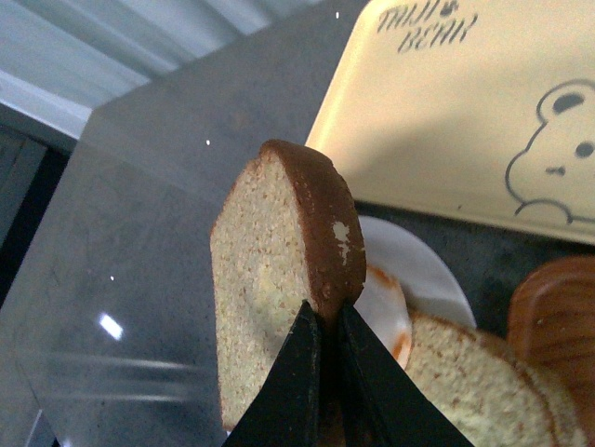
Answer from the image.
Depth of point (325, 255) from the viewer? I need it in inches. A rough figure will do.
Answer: 4 inches
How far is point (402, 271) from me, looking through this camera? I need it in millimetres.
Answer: 238 millimetres
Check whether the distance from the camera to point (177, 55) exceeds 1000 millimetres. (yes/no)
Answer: no
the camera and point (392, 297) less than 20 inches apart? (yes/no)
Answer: yes
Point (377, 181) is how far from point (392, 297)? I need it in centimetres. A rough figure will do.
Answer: 11 centimetres
